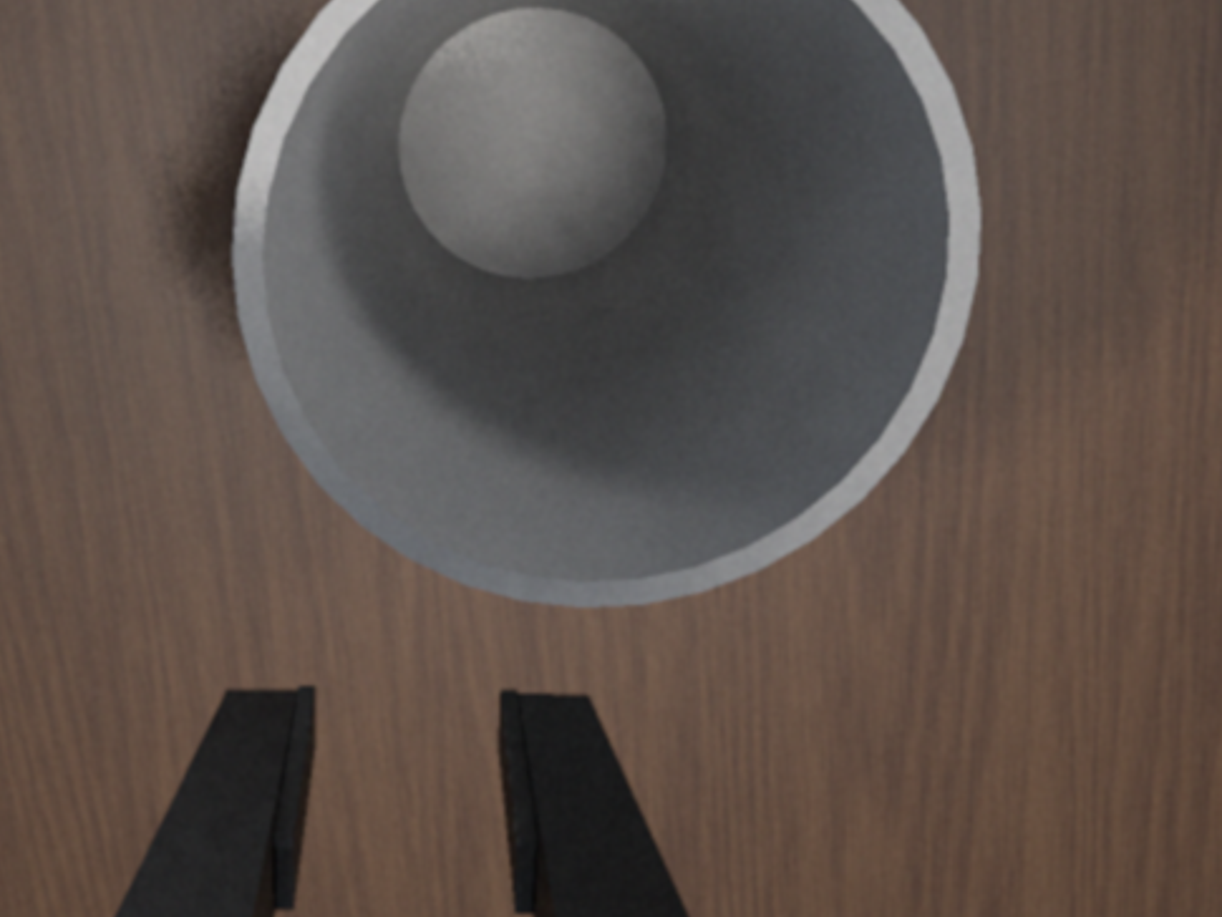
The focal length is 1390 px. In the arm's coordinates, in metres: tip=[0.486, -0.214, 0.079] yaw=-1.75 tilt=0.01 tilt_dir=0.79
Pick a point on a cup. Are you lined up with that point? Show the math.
Cup: at (605, 240)
Where the gripper would land: (421, 326)
Offset right in the picture ≈ 0.032 m
Offset up in the picture ≈ 0.017 m
Picture right, in the arm's axes = (cos(yaw), sin(yaw)) = (cos(-1.75), sin(-1.75)) = (-0.178, -0.984)
Picture up, in the arm's axes = (-sin(yaw), cos(yaw)) = (0.984, -0.178)
Move = offset right × picture right + offset up × picture up = 0.032 × (-0.178, -0.984) + 0.017 × (0.984, -0.178) = (0.011, -0.035) m
New position = tip + move = (0.486, -0.214) + (0.011, -0.035) = (0.497, -0.249) m
Length of the move = √(0.011² + (-0.035)²) = 0.037 m
Lined up (within 0.02 m)? 0.037 ≥ 0.02, so no
